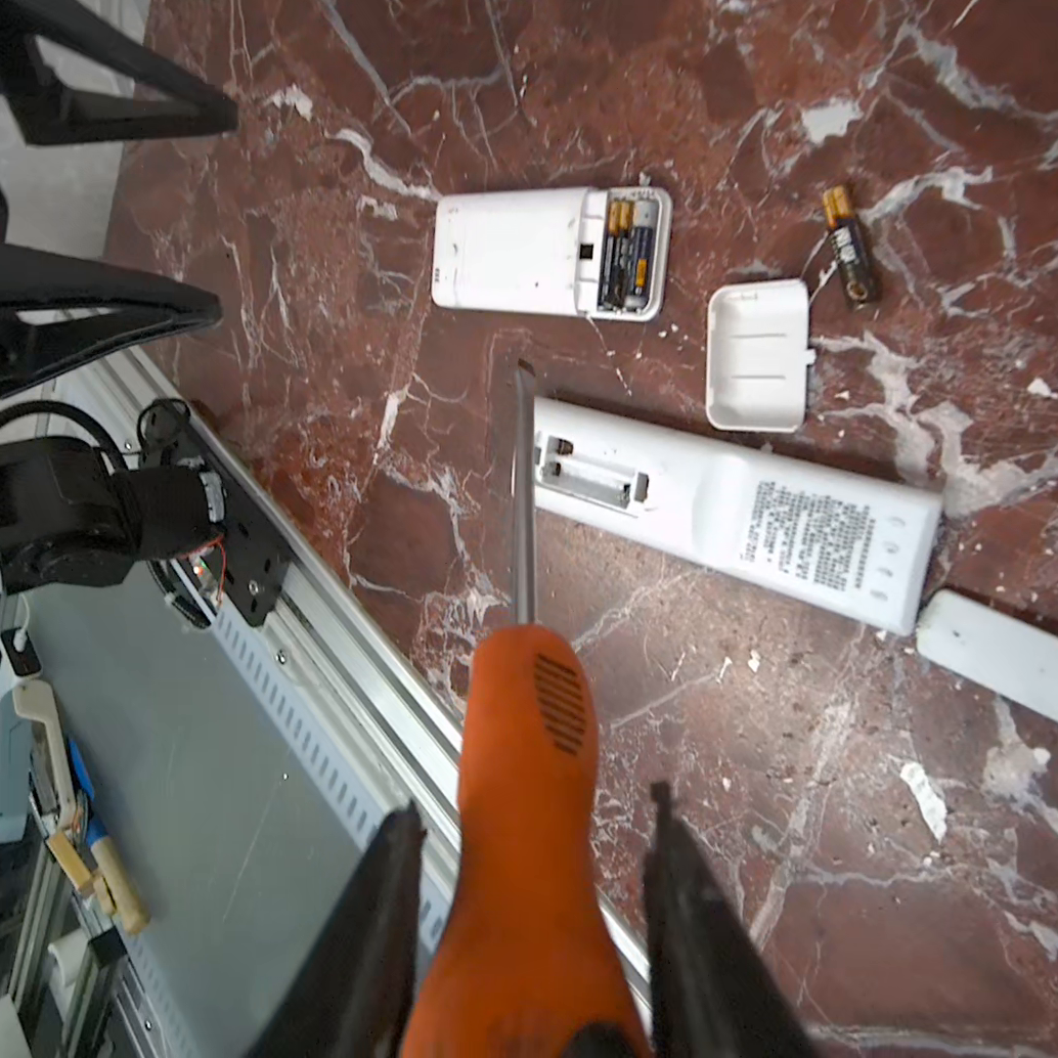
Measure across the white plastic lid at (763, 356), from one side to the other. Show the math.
Physical span ~ 4.2 cm
Edge pixels: (707, 356), (814, 356)
Span in the image = 814 - 707 = 107 px
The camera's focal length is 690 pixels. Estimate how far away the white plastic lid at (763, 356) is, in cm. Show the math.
Distance = focal length * physical span / span in the image = 690 * 4.2 / 107 = 27.1 cm
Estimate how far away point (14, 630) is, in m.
0.775
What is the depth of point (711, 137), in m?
0.294
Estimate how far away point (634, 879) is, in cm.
33.7
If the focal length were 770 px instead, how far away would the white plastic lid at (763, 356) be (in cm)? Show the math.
Distance = focal length * physical span / span in the image = 770 * 4.2 / 107 = 30.2 cm
